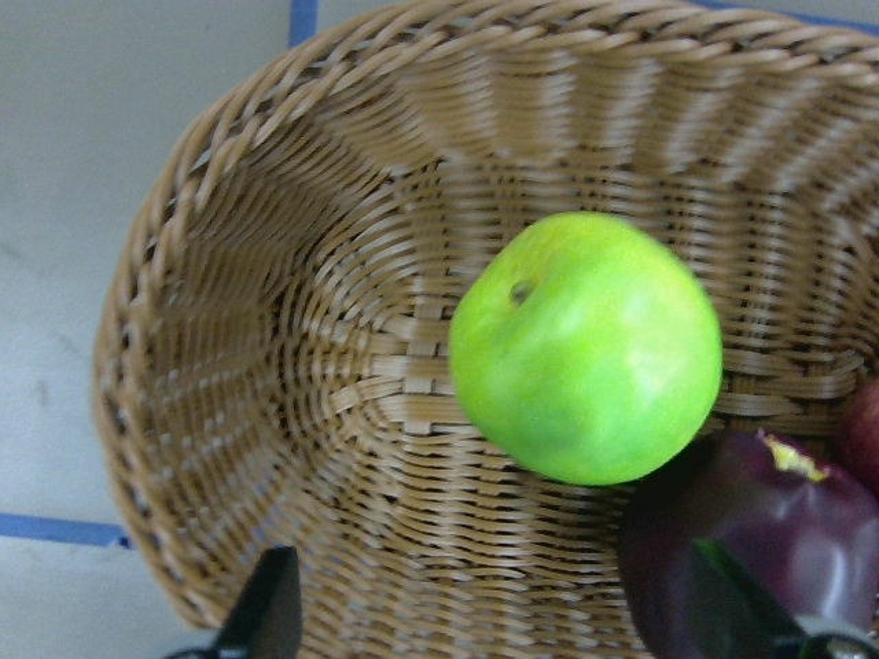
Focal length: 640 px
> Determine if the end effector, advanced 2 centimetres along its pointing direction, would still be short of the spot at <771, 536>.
yes
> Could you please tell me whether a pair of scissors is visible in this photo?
No, there isn't.
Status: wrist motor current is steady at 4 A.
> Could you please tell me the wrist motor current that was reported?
The reported wrist motor current is 4 A.
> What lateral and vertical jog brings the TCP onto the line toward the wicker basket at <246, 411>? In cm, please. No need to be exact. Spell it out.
eight centimetres left; two centimetres up
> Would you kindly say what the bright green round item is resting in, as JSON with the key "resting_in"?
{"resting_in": "wicker basket"}
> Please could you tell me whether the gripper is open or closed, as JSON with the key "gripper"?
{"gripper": "open"}
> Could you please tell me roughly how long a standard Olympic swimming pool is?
A standard Olympic swimming pool is 50 metres long.
